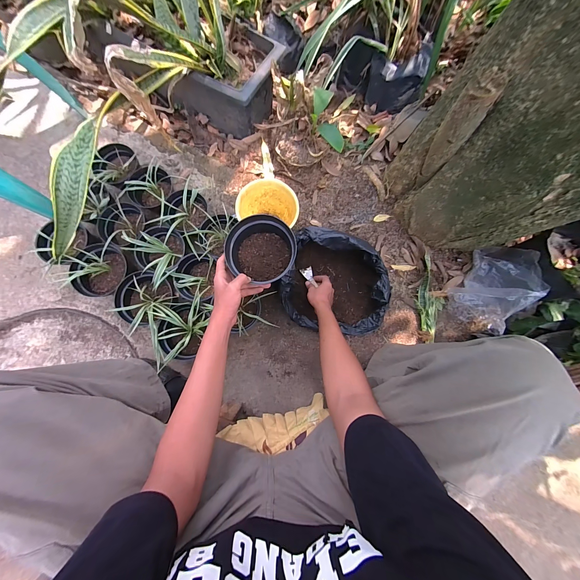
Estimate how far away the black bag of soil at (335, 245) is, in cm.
73.3
